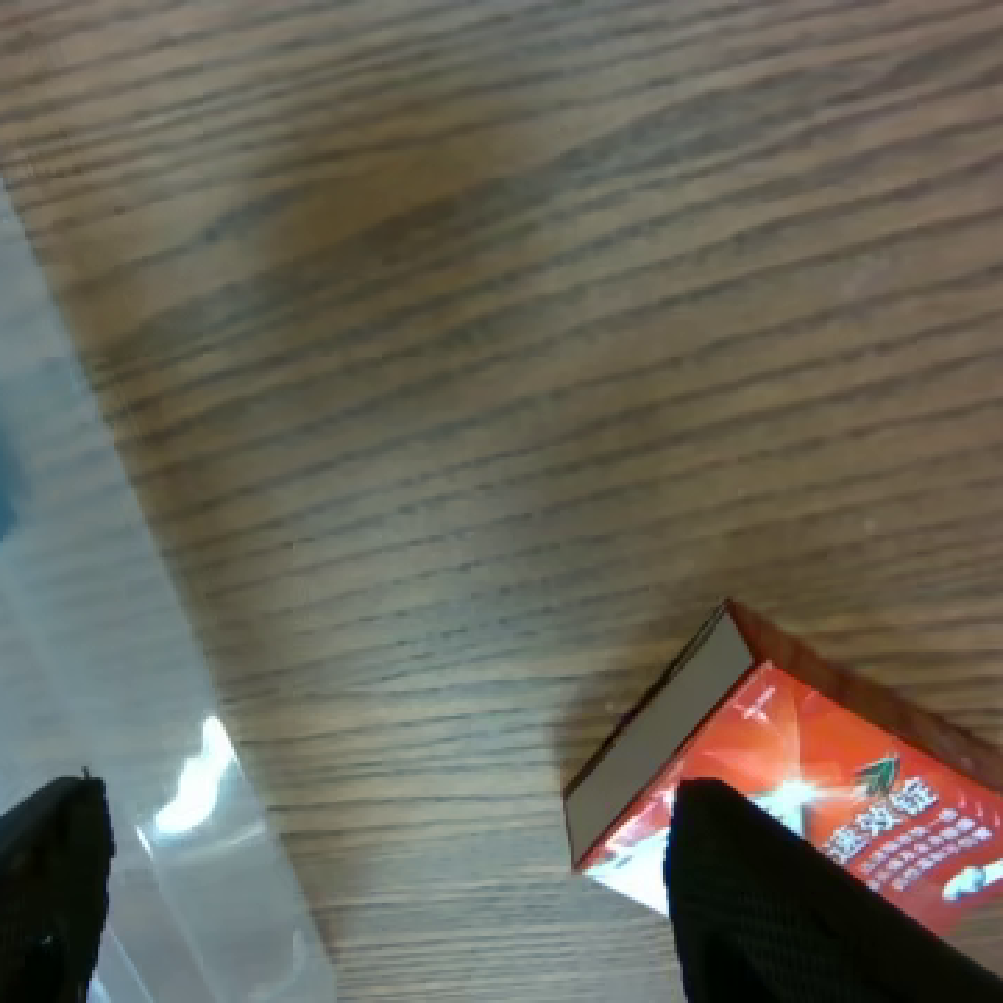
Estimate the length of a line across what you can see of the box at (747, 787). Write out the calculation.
Physical size ≈ 8.8 cm
Endpoints: (626, 718), (965, 911)
Size in pixels = √((965 − 626)² + (911 − 718)²) = 390 px
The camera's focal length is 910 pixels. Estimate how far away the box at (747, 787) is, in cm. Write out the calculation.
Distance from the camera = focal length × physical size ÷ size in pixels = 910 × 8.8 ÷ 390 = 20.5 cm
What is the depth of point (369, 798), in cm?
24.2
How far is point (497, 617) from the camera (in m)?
0.22
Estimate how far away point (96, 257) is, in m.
0.19
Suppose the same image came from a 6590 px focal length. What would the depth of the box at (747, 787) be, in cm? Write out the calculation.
Distance from the camera = focal length × physical size ÷ size in pixels = 6590 × 8.8 ÷ 390 = 148.7 cm
